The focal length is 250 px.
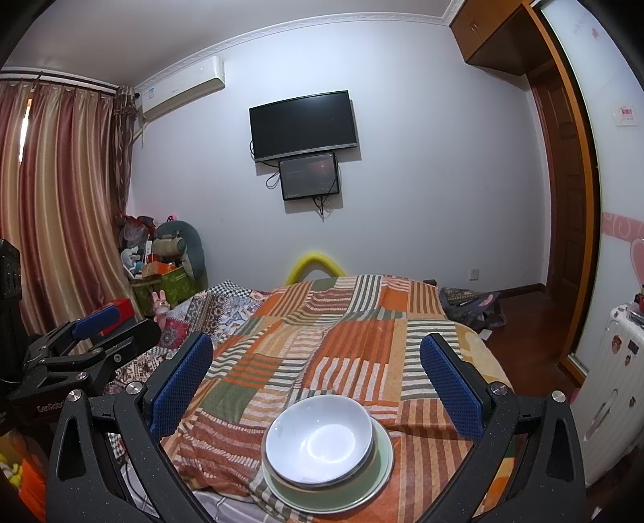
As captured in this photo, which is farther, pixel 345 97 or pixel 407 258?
pixel 407 258

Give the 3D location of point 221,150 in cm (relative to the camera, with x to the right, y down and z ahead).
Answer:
(-71.4, -89.3, 165.8)

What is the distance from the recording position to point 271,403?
1.388ft

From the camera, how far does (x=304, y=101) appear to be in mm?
1434

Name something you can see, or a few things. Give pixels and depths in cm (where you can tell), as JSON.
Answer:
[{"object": "green plate", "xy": [382, 475], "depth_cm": 23.4}, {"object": "white suitcase", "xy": [612, 386]}, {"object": "curtain", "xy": [52, 209]}]

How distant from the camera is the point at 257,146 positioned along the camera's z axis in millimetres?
1557

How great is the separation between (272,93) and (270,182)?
0.704 m

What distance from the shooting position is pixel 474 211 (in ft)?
5.050

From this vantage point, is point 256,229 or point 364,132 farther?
point 256,229

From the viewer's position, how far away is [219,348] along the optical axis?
76.0 cm

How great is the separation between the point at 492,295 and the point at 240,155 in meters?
2.011

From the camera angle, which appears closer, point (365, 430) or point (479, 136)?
point (365, 430)

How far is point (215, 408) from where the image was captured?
0.421 metres

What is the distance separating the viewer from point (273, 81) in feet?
4.817

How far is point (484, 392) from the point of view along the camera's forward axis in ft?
0.220

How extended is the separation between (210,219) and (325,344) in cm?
159.8

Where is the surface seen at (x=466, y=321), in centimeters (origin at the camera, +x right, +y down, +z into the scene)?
(97.3, 34.6, 136.6)

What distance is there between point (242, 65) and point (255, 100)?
39.4 centimetres
